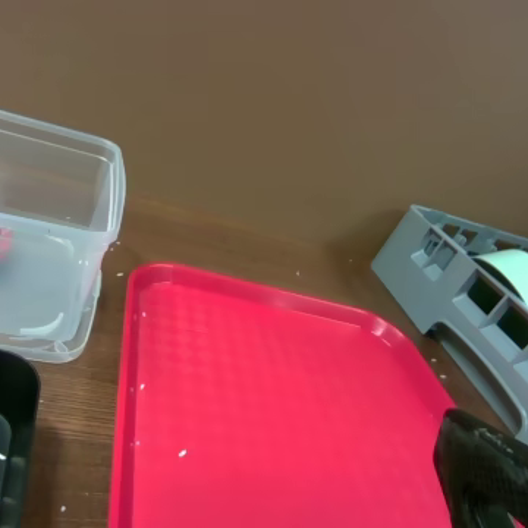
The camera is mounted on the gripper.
1. left or right of the jaws: the red tray seen at (285, 401)
right
2. Estimate how far from the lens the red tray seen at (285, 401) is.
373 mm
